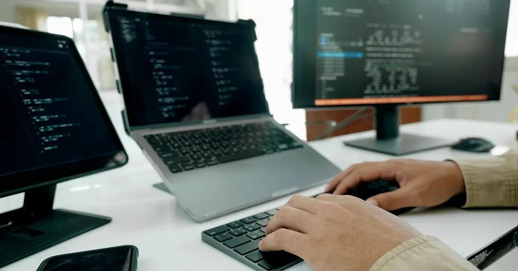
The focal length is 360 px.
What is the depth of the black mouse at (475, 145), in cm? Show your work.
Endpoints: (451, 145), (493, 147)
Physical size ≈ 11.3 cm
Size in pixels = sqrt((493 - 451)^2 + (147 - 145)^2) = 42 px
Distance = focal length * physical size / size in pixels = 360 * 11.3 / 42 = 96.9 cm
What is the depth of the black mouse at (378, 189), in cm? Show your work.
Endpoints: (358, 184), (414, 208)
Physical size ≈ 10.5 cm
Size in pixels = sqrt((414 - 358)^2 + (208 - 184)^2) = 61 px
Distance = focal length * physical size / size in pixels = 360 * 10.5 / 61 = 62.0 cm
